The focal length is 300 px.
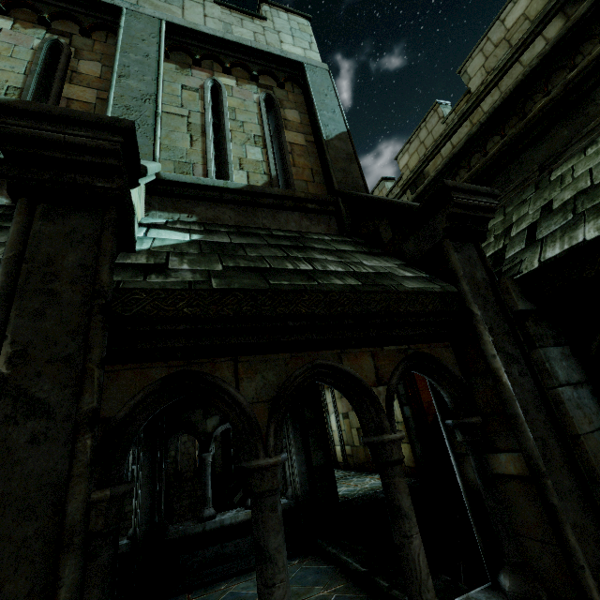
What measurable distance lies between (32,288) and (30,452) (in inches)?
31.7

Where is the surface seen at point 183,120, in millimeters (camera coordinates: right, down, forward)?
(-1802, -2772, 4633)

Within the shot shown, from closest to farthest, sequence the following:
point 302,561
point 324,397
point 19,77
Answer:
1. point 19,77
2. point 302,561
3. point 324,397

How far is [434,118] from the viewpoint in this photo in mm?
9344

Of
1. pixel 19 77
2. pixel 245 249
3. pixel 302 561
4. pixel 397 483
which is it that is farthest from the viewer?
pixel 302 561

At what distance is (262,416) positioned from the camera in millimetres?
2020

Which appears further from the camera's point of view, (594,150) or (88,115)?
(594,150)

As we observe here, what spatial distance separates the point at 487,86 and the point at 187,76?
7.32 metres

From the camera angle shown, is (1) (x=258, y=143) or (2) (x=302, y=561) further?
(2) (x=302, y=561)

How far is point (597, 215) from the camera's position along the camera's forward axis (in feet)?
7.72

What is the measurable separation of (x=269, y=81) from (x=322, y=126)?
161 cm

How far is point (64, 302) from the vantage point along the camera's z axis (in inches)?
62.6

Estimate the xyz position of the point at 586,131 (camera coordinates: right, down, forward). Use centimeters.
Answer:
(321, -188, 336)

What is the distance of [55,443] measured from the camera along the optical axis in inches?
52.7

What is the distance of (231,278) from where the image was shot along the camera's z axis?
2133 mm

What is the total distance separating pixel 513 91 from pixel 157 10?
778cm

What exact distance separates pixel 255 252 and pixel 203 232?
31.1 inches

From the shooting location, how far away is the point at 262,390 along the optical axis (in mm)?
2092

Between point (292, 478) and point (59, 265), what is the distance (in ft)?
22.4

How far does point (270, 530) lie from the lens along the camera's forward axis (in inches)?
70.9

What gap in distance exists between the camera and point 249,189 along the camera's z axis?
422 centimetres

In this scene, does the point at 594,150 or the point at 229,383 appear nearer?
the point at 229,383

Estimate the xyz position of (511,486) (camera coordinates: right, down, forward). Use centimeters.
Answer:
(163, 144, 232)
